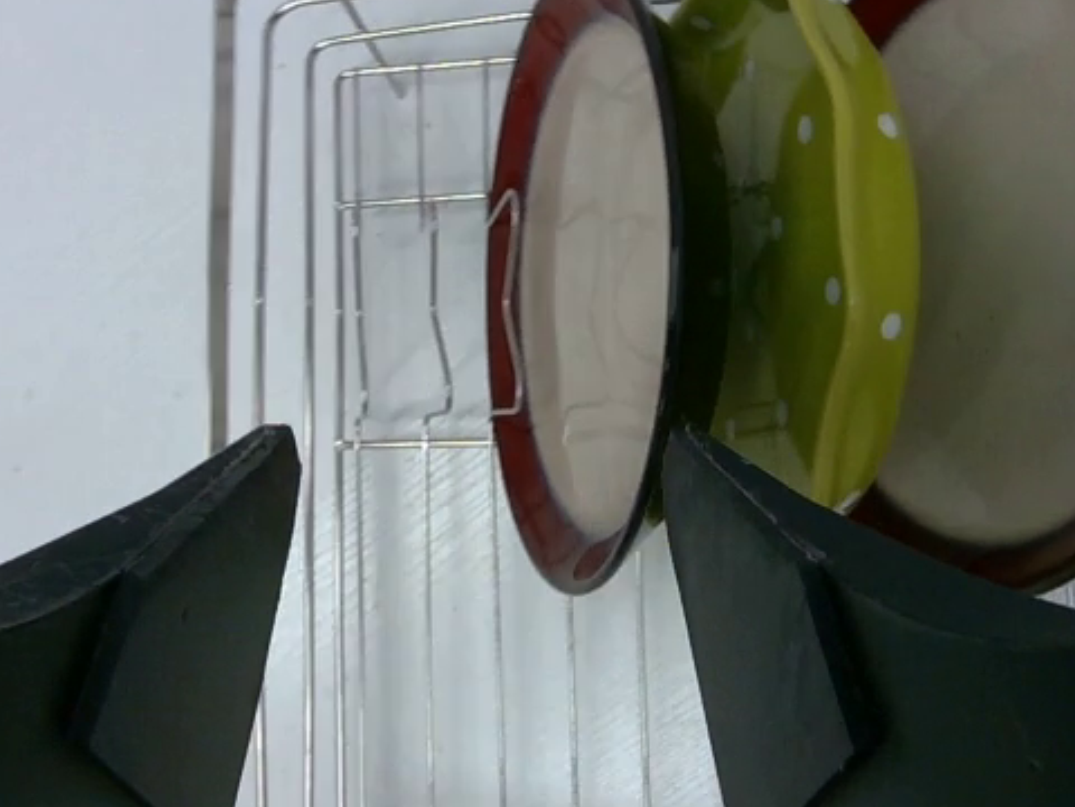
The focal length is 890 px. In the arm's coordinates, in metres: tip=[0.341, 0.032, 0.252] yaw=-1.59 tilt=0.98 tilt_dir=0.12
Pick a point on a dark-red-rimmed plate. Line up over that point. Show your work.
Dark-red-rimmed plate: pixel (1038, 41)
Where the gripper would land: (602, 433)
Offset right in the picture ~ 0.130 m
Offset up in the picture ~ 0.105 m
Picture right, in the arm's axes = (cos(yaw), sin(yaw)) = (cos(-1.59), sin(-1.59)) = (-0.019, -1.000)
Picture up, in the arm's axes = (-sin(yaw), cos(yaw)) = (1.000, -0.019)
Move = offset right * picture right + offset up * picture up = 0.130 * (-0.019, -1.000) + 0.105 * (1.000, -0.019) = (0.103, -0.132) m
Target = tip + move = (0.341, 0.032) + (0.103, -0.132) = (0.444, -0.100) m
Distance to move = sqrt(0.103**2 + (-0.132)**2) = 0.167 m
Lined up before moving (within 0.02 m)? 0.167 >= 0.02, so no
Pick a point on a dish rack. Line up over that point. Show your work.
Dish rack: pixel (462, 713)
Where the gripper would land: (602, 433)
Offset right in the picture ~ -0.064 m
Offset up in the picture ~ -0.124 m
Picture right, in the arm's axes = (cos(yaw), sin(yaw)) = (cos(-1.59), sin(-1.59)) = (-0.019, -1.000)
Picture up, in the arm's axes = (-sin(yaw), cos(yaw)) = (1.000, -0.019)
Move = offset right * picture right + offset up * picture up = -0.064 * (-0.019, -1.000) + (-0.124) * (1.000, -0.019) = (-0.123, 0.066) m
Target = tip + move = (0.341, 0.032) + (-0.123, 0.066) = (0.218, 0.098) m
Distance to move = sqrt((-0.123)**2 + 0.066**2) = 0.140 m
Lined up before moving (within 0.02 m)? 0.140 >= 0.02, so no
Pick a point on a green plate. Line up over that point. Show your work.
Green plate: pixel (776, 52)
Where the gripper would land: (602, 433)
Offset right in the picture ~ 0.065 m
Offset up in the picture ~ 0.110 m
Picture right, in the arm's axes = (cos(yaw), sin(yaw)) = (cos(-1.59), sin(-1.59)) = (-0.019, -1.000)
Picture up, in the arm's axes = (-sin(yaw), cos(yaw)) = (1.000, -0.019)
Move = offset right * picture right + offset up * picture up = 0.065 * (-0.019, -1.000) + 0.110 * (1.000, -0.019) = (0.109, -0.067) m
Target = tip + move = (0.341, 0.032) + (0.109, -0.067) = (0.450, -0.035) m
Distance to move = sqrt(0.109**2 + (-0.067)**2) = 0.128 m
Lined up before moving (within 0.02 m)? 0.128 >= 0.02, so no
